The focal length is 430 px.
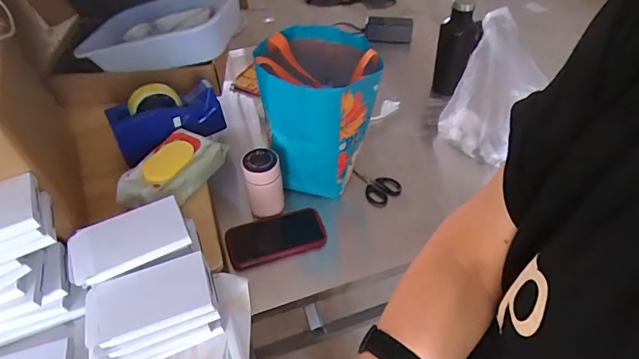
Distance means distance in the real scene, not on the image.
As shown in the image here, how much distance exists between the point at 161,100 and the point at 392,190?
0.474 m

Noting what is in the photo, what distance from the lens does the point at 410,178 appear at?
0.852 m

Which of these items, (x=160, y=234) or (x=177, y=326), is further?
(x=160, y=234)

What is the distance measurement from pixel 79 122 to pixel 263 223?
1.644 ft

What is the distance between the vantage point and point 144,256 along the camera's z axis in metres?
0.589

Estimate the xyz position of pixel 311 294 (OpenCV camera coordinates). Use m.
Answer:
(-0.013, 0.187, 0.692)

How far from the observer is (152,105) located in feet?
2.600

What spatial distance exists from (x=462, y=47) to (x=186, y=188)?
717 millimetres

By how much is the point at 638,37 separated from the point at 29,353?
2.359 feet

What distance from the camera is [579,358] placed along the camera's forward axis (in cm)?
23.1

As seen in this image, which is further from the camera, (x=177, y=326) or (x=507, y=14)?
(x=507, y=14)

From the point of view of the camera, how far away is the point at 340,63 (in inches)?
35.08

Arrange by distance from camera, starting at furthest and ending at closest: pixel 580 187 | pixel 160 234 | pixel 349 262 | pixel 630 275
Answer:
pixel 349 262 → pixel 160 234 → pixel 580 187 → pixel 630 275

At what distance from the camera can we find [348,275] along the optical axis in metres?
0.708

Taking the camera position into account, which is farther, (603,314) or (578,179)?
(578,179)

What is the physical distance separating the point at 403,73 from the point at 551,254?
1.023 metres

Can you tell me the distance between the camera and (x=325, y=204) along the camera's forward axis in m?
0.840

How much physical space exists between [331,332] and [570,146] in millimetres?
753

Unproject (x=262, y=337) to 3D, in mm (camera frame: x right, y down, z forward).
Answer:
(-116, 322, 867)

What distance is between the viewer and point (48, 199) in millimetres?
589

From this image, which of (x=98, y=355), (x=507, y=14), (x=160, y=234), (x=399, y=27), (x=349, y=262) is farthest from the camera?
(x=399, y=27)

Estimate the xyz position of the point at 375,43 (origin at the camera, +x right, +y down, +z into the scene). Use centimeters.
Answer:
(16.0, -39.1, 122.5)

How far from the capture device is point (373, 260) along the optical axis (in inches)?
28.80
